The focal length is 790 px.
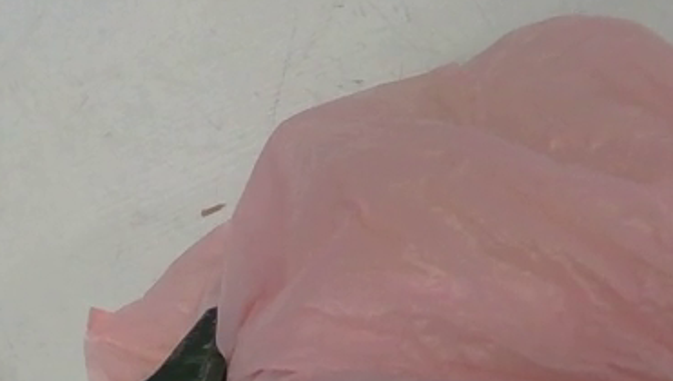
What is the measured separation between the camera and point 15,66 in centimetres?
40.9

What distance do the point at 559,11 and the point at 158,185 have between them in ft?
0.658

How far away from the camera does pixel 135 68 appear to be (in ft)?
1.297

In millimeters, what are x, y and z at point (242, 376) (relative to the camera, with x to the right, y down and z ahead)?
(-13, 25, 104)

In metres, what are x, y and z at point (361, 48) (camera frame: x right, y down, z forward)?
(0.011, -0.066, 0.375)

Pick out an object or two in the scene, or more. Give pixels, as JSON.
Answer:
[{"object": "pink film", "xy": [626, 231]}]

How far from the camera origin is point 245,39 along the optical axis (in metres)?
0.388

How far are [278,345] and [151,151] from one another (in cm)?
29.2

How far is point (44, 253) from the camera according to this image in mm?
381

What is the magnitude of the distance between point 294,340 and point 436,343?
19mm

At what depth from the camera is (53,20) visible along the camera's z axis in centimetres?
41.1

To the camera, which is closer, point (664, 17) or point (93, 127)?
point (664, 17)

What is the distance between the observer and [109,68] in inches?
15.67

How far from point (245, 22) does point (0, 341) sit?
0.200 m

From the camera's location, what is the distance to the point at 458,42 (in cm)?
36.7

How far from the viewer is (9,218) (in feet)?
1.276
